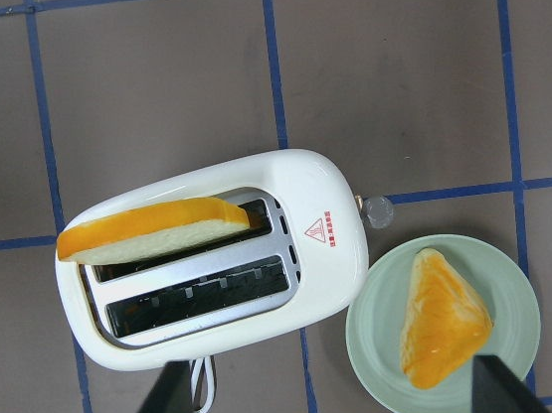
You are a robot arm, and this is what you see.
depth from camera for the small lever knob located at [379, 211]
0.339 m.
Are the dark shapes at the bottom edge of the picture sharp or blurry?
They are blurry and out of focus.
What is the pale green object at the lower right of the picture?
A round plate
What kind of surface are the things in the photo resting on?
Grey-brown tiles with blue lines
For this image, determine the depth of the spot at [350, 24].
0.464 m.
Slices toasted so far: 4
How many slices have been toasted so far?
So far, 4 slices have been toasted.
